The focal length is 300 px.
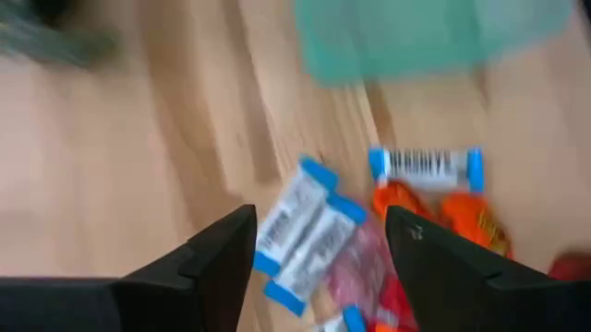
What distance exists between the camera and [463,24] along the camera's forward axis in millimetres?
265

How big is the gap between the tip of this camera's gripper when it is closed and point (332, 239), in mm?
124

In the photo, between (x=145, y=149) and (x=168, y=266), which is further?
(x=145, y=149)

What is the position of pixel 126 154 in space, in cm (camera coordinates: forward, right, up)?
(22.9, -13.1, 1.1)

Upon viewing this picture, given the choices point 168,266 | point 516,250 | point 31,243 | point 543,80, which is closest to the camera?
point 168,266

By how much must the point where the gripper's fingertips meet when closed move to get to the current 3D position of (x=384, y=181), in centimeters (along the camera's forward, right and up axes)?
(12.5, 5.8, 0.9)

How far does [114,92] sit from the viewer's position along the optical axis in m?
0.233

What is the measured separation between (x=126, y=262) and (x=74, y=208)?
0.184 ft

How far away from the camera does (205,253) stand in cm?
6.8

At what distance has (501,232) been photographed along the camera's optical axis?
0.758ft

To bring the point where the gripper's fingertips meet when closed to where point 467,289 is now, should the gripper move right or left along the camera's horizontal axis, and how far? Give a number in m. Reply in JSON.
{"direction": "right", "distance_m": 0.026}

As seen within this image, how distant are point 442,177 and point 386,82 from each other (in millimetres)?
92

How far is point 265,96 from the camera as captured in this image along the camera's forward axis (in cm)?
24.3

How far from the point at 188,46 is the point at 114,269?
182 mm

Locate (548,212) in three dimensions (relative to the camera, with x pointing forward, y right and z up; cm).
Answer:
(25.4, 21.6, -3.8)

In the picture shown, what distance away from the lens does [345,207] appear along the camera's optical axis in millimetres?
228

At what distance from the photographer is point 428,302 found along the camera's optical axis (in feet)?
0.260

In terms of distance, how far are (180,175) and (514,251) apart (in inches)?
10.99

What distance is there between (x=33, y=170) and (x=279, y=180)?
184mm

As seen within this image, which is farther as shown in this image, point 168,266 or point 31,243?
point 31,243

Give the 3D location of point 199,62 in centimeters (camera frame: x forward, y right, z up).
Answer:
(24.1, -7.9, 8.6)

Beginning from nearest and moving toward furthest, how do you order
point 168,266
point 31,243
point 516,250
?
point 168,266, point 31,243, point 516,250

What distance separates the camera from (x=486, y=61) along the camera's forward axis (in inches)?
10.37

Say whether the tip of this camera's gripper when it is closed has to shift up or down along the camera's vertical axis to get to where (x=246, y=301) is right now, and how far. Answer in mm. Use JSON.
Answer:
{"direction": "down", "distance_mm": 82}

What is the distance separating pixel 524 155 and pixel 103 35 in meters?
0.365

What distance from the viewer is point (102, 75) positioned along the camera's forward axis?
0.765ft
